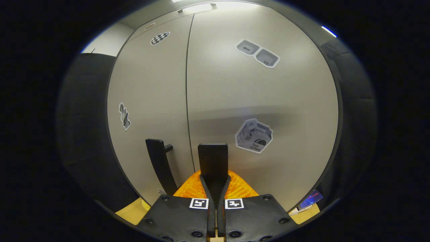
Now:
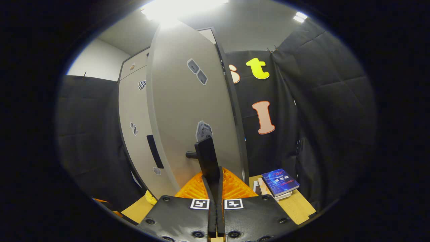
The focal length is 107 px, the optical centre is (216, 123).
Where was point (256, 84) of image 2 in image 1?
hidden
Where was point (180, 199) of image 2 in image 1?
on the gripper
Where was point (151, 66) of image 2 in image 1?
moved
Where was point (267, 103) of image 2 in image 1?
hidden
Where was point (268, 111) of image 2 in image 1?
hidden
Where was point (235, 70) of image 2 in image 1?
hidden
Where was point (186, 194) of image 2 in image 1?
on the gripper
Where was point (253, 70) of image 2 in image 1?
hidden
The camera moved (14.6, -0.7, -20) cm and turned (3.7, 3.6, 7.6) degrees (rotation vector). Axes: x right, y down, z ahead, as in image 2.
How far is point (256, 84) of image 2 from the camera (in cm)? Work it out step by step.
Same point in image 1: hidden, so can't triangulate
Depth by eye: about 86.4 cm
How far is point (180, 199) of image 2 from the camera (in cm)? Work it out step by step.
Same point in image 1: it moves with the camera, so can't triangulate
Depth by eye: about 6.1 cm
